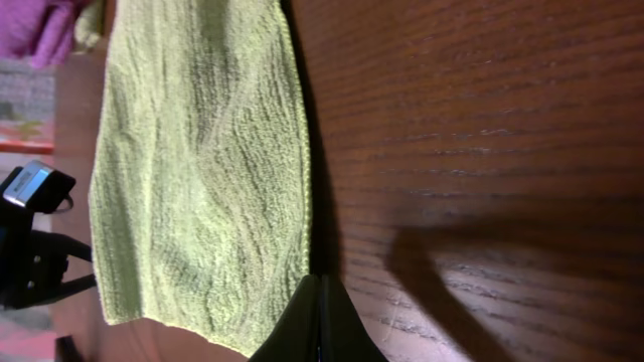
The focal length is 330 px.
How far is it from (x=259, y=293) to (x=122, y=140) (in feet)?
0.68

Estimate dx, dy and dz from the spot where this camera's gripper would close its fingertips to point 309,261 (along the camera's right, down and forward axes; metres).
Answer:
(-0.004, -0.003, 0.033)

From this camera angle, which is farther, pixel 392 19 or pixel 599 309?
pixel 392 19

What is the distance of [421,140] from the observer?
0.321 feet

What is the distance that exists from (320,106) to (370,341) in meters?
0.09

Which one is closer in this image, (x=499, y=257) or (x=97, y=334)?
(x=499, y=257)

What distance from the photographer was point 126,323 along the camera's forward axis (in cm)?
31.9

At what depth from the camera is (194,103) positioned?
181mm

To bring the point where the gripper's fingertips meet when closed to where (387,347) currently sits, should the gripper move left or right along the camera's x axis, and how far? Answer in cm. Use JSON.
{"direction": "right", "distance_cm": 2.2}

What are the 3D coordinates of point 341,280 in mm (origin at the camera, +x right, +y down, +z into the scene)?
(8, 37, 119)

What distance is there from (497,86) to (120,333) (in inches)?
15.75

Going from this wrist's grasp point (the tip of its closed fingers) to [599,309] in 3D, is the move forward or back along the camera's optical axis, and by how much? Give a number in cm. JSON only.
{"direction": "back", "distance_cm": 2.7}

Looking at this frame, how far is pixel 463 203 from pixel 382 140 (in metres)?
0.03

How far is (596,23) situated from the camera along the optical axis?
0.07 metres

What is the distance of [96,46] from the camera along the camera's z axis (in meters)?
0.45

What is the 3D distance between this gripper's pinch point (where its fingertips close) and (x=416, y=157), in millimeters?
51

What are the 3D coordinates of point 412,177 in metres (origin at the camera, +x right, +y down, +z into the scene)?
(0.028, -0.001, 0.100)

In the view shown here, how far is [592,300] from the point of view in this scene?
69mm

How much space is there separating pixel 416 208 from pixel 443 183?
11 millimetres

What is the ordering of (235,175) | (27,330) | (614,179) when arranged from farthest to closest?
1. (27,330)
2. (235,175)
3. (614,179)

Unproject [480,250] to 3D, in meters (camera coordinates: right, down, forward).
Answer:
(0.042, 0.019, 0.085)

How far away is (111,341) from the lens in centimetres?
36.2

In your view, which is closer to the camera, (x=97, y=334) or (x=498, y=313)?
(x=498, y=313)

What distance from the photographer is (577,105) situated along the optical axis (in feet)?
0.23

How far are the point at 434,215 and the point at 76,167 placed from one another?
0.63 metres

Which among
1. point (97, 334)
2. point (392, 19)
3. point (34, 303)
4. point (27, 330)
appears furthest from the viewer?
point (27, 330)

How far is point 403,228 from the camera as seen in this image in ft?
0.33
